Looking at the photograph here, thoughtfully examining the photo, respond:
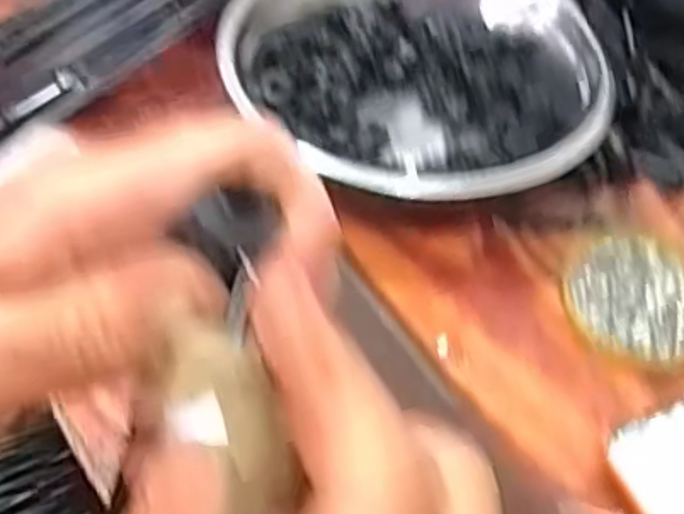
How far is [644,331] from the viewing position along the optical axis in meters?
0.49

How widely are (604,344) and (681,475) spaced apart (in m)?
0.08

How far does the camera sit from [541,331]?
48.7 cm

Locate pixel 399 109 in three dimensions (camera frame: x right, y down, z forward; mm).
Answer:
(37, -94, 601)

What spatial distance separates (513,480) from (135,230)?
0.28 metres

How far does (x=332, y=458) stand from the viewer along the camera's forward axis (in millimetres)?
157

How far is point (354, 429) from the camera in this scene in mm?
158

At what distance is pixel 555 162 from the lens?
0.49 m

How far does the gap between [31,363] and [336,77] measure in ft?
1.40

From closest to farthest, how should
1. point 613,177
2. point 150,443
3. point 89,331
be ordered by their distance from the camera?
point 150,443
point 89,331
point 613,177

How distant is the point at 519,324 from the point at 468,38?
0.700 feet

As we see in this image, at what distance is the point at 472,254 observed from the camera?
0.53 meters

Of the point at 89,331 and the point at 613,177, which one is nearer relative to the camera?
the point at 89,331

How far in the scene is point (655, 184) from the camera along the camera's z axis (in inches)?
22.07

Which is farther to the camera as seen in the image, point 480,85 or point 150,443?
point 480,85

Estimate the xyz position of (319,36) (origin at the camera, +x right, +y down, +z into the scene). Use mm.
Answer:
(-14, -142, 609)

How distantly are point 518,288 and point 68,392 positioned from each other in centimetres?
34.0

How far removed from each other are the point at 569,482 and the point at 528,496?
0.082 feet

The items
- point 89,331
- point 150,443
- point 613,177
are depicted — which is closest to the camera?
point 150,443

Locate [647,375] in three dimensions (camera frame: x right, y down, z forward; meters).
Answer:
(0.151, 0.058, 0.469)

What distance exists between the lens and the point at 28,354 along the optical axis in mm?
192

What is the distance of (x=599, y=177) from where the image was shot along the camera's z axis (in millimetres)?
560
